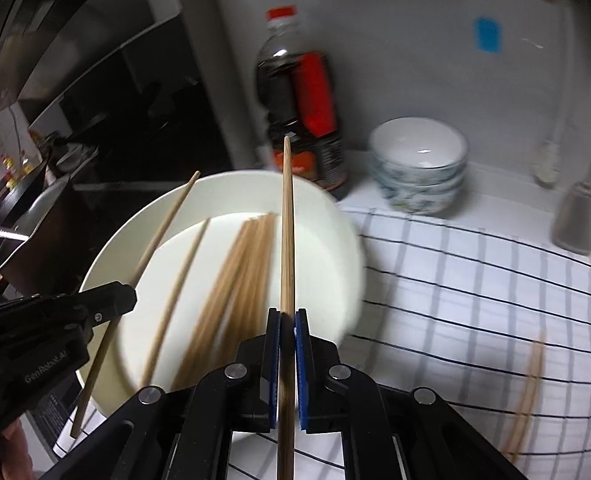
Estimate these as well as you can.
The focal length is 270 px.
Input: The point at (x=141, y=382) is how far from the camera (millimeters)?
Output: 207
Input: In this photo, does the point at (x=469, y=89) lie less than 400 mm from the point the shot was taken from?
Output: yes
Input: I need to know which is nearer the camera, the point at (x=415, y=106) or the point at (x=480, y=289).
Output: point at (x=480, y=289)
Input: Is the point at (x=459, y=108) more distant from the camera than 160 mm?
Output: yes
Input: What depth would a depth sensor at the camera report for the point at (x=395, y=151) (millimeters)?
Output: 288
